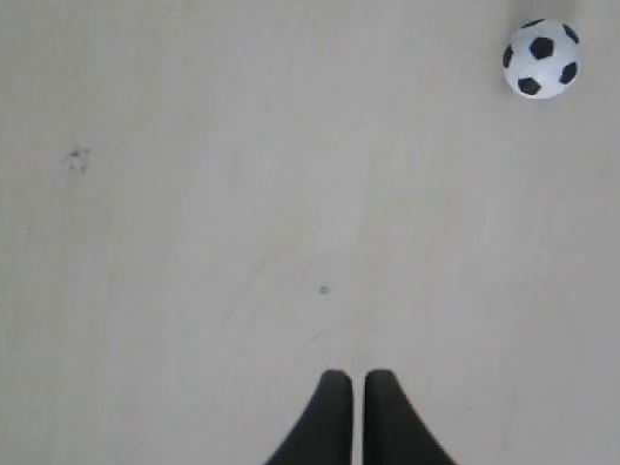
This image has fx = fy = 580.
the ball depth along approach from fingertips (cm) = 19.7
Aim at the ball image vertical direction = up
